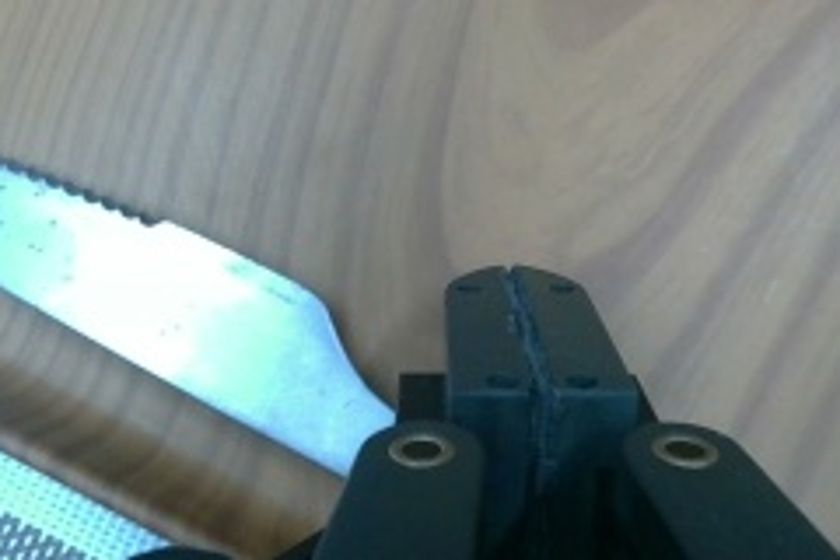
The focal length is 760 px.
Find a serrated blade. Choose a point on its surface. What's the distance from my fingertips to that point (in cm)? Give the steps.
Where the fingertips would meet: at (524, 407), depth ≈ 11.2 cm
Serrated blade: at (190, 309), depth ≈ 10.9 cm
Forward = object depth - fingertip depth = 10.9 - 11.2 = -0.3 cm
Right of the fingertips ≈ -4.8 cm
Down from the fingertips ≈ -1.4 cm
Distance = √(forward² + right² + down²) = √((-0.3)² + (-4.8)² + (-1.4)²) = 5.0 cm
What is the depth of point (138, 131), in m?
0.112
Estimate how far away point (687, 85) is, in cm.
11.2
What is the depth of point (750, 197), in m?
0.111
